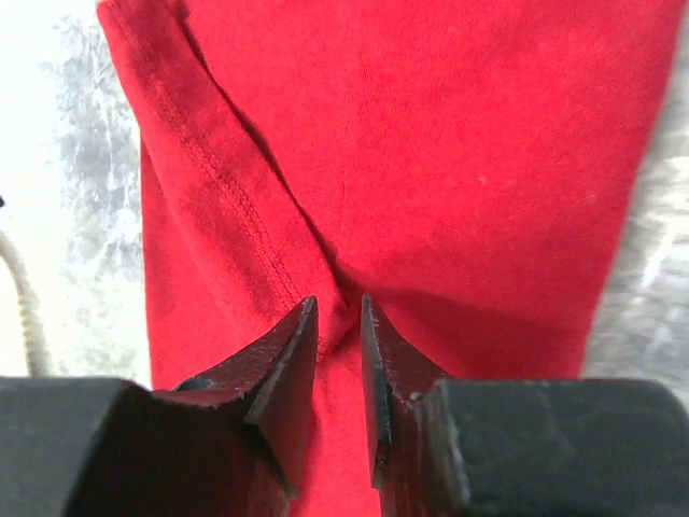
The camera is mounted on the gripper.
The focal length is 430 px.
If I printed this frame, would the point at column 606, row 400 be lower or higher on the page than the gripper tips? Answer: Lower
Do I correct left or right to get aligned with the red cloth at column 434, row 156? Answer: Right
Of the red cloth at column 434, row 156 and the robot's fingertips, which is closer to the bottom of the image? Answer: The robot's fingertips
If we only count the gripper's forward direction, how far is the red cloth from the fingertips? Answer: 33 mm
